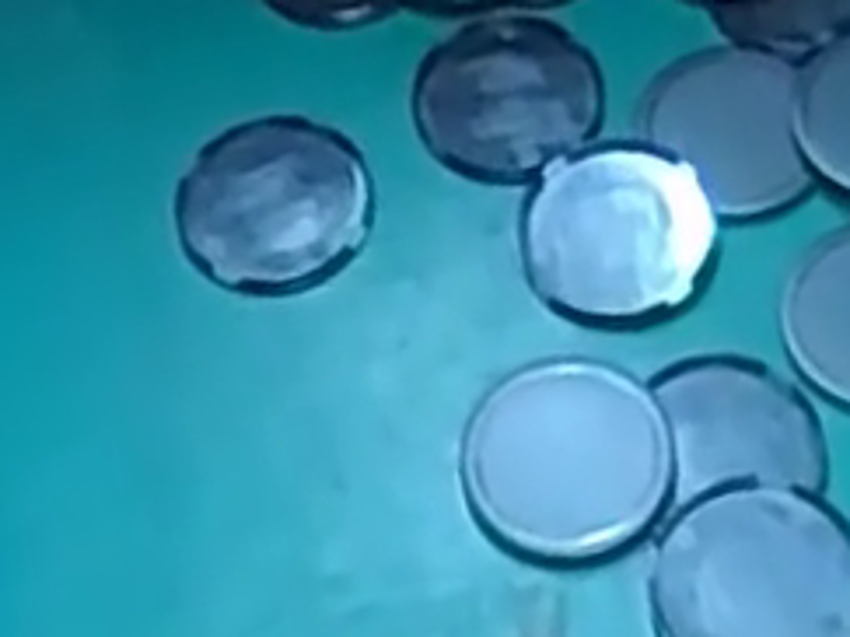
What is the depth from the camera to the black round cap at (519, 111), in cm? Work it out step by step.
Opposite edges: (411, 100), (603, 100)
Actual span across the view ≈ 5.2 cm
Apparent span = 603 - 411 = 192 px
Focal length ≈ 2200 px
Distance = focal length × actual span / apparent span = 2200 × 5.2 / 192 = 59.6 cm
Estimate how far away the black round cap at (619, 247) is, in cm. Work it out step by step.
Opposite edges: (519, 235), (719, 235)
Actual span across the view ≈ 5.1 cm
Apparent span = 719 - 519 = 200 px
Distance = focal length × actual span / apparent span = 2200 × 5.1 / 200 = 56.1 cm
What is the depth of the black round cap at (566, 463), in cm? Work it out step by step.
Opposite edges: (458, 465), (674, 465)
Actual span across the view ≈ 5.3 cm
Apparent span = 674 - 458 = 216 px
Distance = focal length × actual span / apparent span = 2200 × 5.3 / 216 = 54.0 cm
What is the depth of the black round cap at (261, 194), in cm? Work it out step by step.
Opposite edges: (172, 205), (373, 205)
Actual span across the view ≈ 5.3 cm
Apparent span = 373 - 172 = 201 px
Distance = focal length × actual span / apparent span = 2200 × 5.3 / 201 = 58.0 cm
